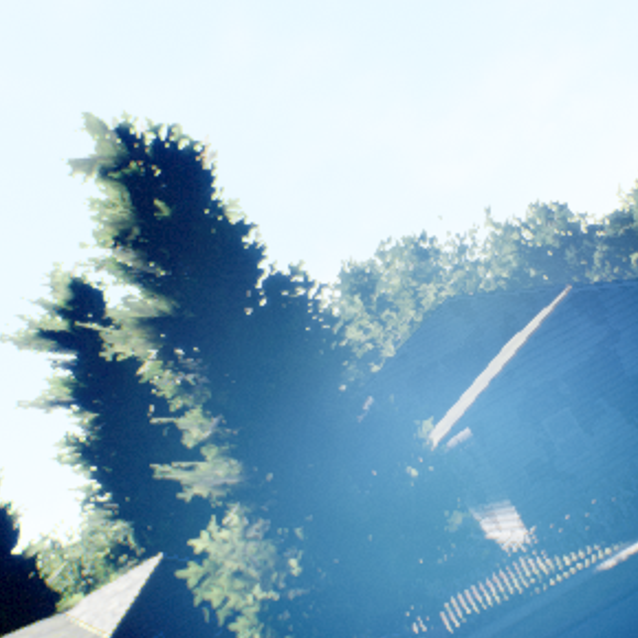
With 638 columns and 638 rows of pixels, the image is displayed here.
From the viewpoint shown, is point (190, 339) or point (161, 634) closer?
point (190, 339)

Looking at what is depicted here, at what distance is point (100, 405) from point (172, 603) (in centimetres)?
1429

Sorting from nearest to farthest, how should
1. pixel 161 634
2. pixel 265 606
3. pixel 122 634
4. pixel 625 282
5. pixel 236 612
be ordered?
1. pixel 265 606
2. pixel 625 282
3. pixel 122 634
4. pixel 161 634
5. pixel 236 612

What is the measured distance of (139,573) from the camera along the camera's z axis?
34656 mm

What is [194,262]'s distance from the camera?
1787 cm

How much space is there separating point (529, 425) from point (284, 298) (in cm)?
825

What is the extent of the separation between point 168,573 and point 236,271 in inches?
882

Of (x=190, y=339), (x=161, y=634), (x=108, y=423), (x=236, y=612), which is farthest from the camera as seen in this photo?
(x=108, y=423)

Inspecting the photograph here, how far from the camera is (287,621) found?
15.6 meters

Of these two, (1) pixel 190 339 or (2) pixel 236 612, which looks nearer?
(1) pixel 190 339

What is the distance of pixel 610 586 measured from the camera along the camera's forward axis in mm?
13285

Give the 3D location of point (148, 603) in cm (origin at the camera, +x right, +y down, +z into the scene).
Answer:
(-728, 1277, 3332)

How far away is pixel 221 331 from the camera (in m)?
18.0

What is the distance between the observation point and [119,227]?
735 inches

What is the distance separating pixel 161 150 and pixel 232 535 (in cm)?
958

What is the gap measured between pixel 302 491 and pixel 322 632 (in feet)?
10.4

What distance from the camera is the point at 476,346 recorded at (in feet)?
103

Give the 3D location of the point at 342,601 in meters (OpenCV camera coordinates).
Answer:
(0.61, 6.58, 16.42)

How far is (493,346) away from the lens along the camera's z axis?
104ft

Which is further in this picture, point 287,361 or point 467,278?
point 467,278

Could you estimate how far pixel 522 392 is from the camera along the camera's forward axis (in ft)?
67.7

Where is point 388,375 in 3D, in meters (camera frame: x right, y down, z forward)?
(3.18, 2.51, 30.95)

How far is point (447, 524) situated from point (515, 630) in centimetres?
334
